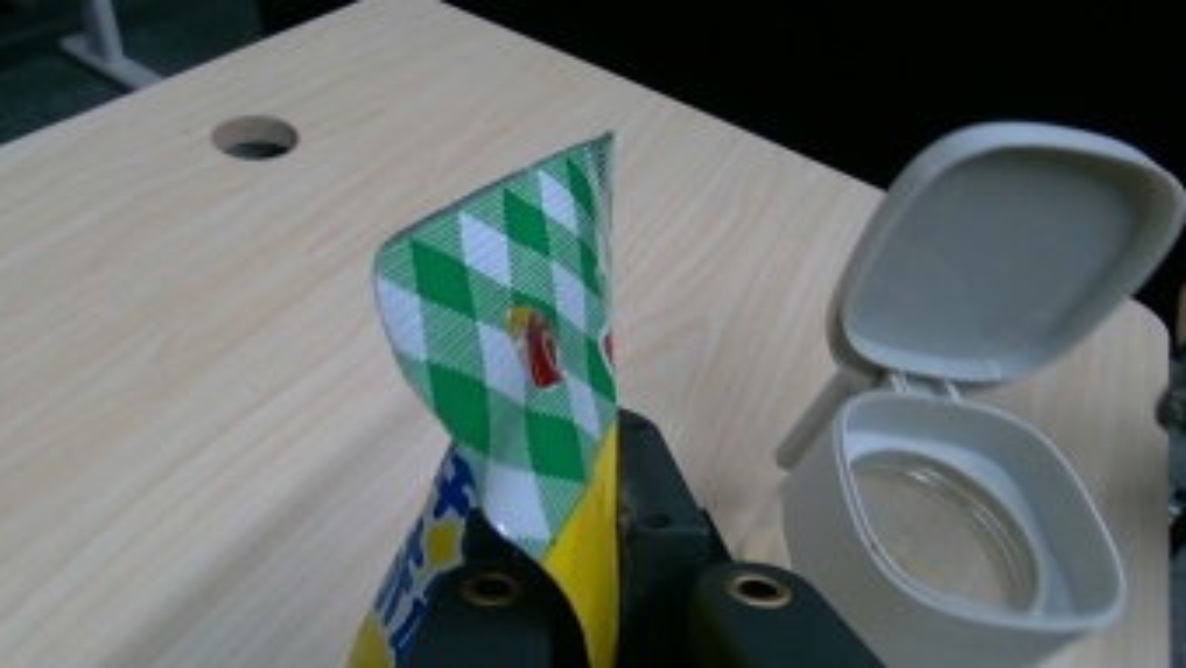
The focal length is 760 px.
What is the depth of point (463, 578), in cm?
7.6
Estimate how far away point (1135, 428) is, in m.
0.395
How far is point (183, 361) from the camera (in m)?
0.330
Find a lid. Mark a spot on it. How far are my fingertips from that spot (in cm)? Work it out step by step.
Where the fingertips would meet: pixel (575, 469), depth ≈ 11.4 cm
Lid: pixel (1023, 229), depth ≈ 20.4 cm
Ahead = object depth - fingertip depth = 20.4 - 11.4 = 9.0 cm
Right of the fingertips ≈ 12.9 cm
Down from the fingertips ≈ -5.9 cm
Straight-line distance = √(ahead² + right² + down²) = √(9.0² + 12.9² + (-5.9)²) = 16.8 cm
